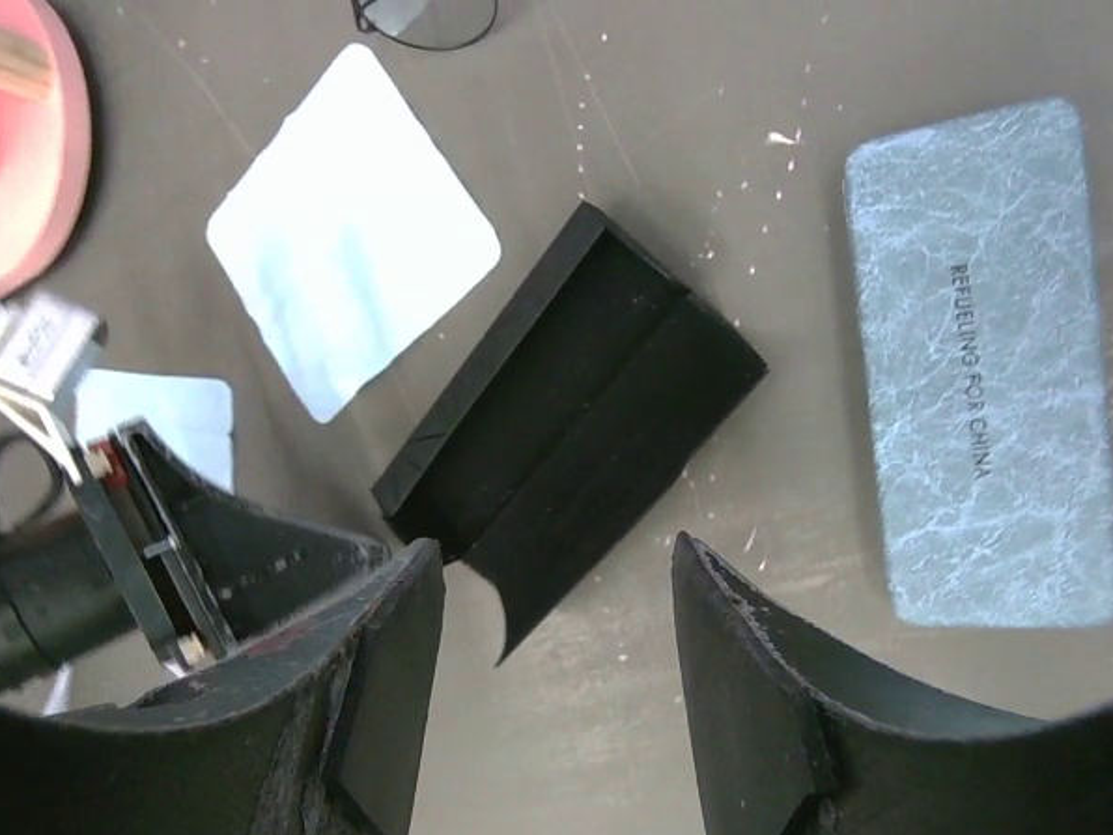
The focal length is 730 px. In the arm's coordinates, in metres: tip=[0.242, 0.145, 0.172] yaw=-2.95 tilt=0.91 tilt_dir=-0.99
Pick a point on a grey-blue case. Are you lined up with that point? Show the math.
Grey-blue case: at (970, 219)
Where the gripper would land if lowered straight down: (738, 487)
Gap right in the picture ≈ 0.078 m
Gap up in the picture ≈ 0.089 m
Picture right, in the arm's axes = (cos(yaw), sin(yaw)) = (cos(-2.95), sin(-2.95)) = (-0.982, -0.190)
Picture up, in the arm's axes = (-sin(yaw), cos(yaw)) = (0.190, -0.982)
Move = gap right · picture right + gap up · picture up = 0.078 · (-0.982, -0.190) + 0.089 · (0.190, -0.982) = (-0.060, -0.102) m
Goal = tip + move = (0.242, 0.145) + (-0.060, -0.102) = (0.182, 0.043) m
Distance to move = √((-0.060)² + (-0.102)²) = 0.118 m
Lined up (within 0.02 m)? 0.118 ≥ 0.02, so no
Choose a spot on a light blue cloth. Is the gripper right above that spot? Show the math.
Light blue cloth: at (350, 238)
Where the gripper would land if lowered straight down: (738, 487)
Gap right in the picture ≈ -0.192 m
Gap up in the picture ≈ 0.116 m
Picture right, in the arm's axes = (cos(yaw), sin(yaw)) = (cos(-2.95), sin(-2.95)) = (-0.982, -0.190)
Picture up, in the arm's axes = (-sin(yaw), cos(yaw)) = (0.190, -0.982)
Move = gap right · picture right + gap up · picture up = -0.192 · (-0.982, -0.190) + 0.116 · (0.190, -0.982) = (0.211, -0.077) m
Goal = tip + move = (0.242, 0.145) + (0.211, -0.077) = (0.453, 0.068) m
Distance to move = √(0.211² + (-0.077)²) = 0.225 m
Lined up (within 0.02 m)? 0.225 ≥ 0.02, so no
